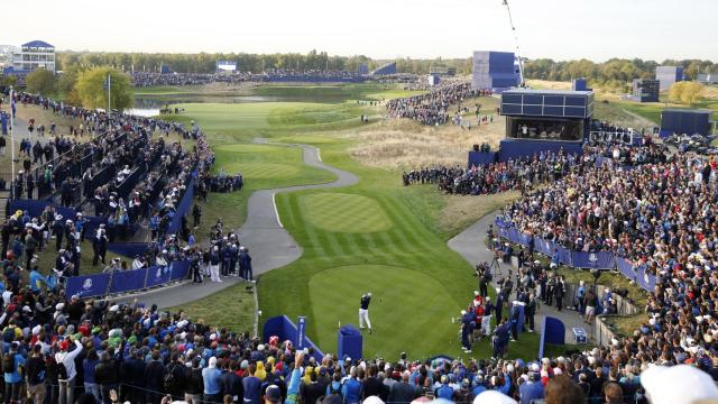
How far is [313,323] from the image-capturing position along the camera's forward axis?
27234mm

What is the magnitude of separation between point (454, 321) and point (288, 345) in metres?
10.7

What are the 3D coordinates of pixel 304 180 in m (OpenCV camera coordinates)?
(-4.26, -1.71, 58.50)

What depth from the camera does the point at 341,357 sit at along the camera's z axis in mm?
22484

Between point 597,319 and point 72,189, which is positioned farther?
point 72,189

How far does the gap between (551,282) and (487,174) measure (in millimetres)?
21922

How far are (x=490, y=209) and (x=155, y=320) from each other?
29.8 meters

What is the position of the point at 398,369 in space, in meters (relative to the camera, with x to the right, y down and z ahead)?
(0.92, 3.87, 17.27)

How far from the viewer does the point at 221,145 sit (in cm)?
7912

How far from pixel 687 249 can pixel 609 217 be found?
6.52 meters

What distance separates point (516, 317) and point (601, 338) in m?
3.18

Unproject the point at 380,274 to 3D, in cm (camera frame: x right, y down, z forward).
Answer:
(99, 328, 3388)

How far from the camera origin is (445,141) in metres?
78.9

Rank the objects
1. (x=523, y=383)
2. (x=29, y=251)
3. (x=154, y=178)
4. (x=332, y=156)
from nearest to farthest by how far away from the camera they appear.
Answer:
(x=523, y=383) → (x=29, y=251) → (x=154, y=178) → (x=332, y=156)

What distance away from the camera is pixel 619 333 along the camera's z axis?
26.0 m

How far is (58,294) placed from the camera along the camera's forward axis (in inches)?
848

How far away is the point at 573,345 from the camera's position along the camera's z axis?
26109mm

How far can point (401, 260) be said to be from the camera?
36375 millimetres

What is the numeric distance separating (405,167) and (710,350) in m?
45.5

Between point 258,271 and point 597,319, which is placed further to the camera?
point 258,271

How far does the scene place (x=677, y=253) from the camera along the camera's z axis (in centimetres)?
2883

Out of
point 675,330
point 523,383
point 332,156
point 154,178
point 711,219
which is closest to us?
point 523,383

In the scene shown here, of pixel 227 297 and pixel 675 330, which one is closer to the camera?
pixel 675 330
